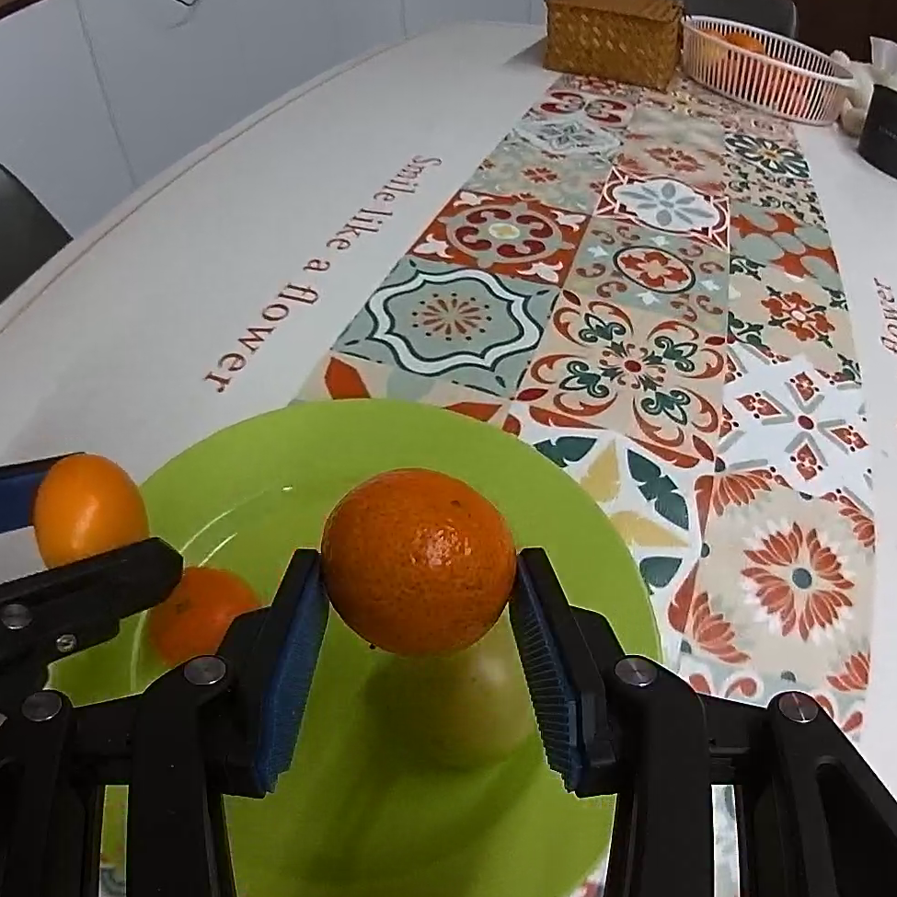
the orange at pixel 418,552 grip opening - 4 centimeters
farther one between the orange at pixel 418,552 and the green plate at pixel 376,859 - the green plate
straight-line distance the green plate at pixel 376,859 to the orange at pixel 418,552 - 12 centimeters
